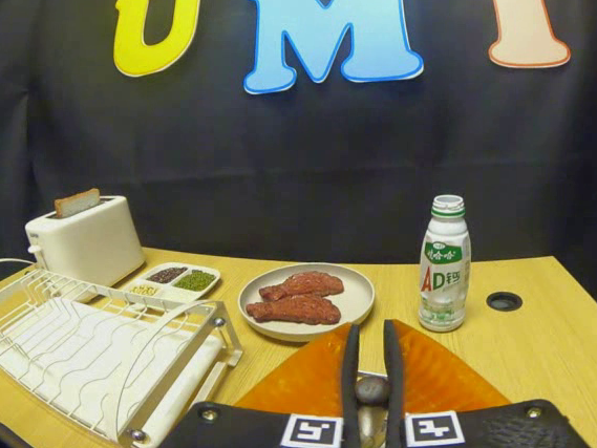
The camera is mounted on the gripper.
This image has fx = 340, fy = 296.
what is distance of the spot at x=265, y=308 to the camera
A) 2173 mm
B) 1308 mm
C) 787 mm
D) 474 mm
D
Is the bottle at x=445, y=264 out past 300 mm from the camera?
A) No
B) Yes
B
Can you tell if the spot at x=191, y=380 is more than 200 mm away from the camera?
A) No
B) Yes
B
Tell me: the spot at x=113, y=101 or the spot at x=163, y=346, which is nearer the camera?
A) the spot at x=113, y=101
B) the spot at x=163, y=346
B
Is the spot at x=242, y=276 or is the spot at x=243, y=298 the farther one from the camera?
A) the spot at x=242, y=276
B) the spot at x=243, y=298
A
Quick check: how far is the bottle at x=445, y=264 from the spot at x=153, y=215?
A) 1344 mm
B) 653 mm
B
